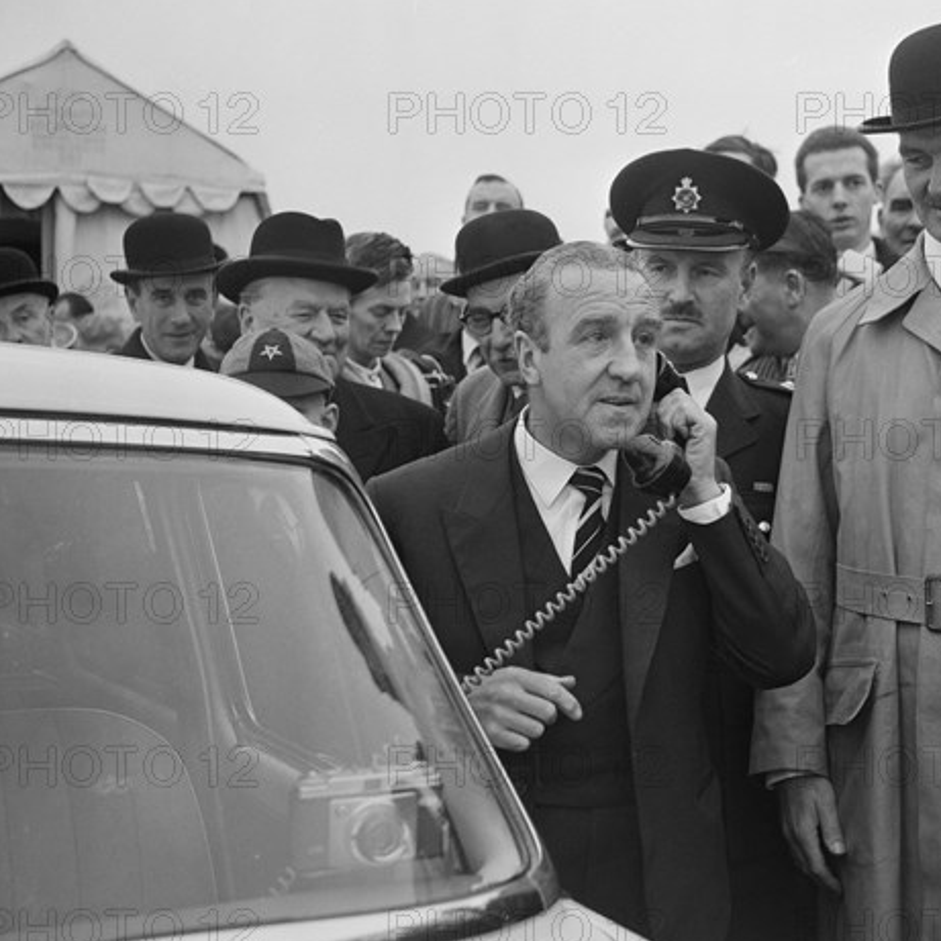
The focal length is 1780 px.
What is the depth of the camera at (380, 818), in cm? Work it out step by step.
Endpoints: (292, 818), (446, 818)
Actual size ≈ 20.1 cm
Size in the image = 446 − 292 = 154 px
Depth = focal length × actual size / size in the image = 1780 × 20.1 / 154 = 232.3 cm
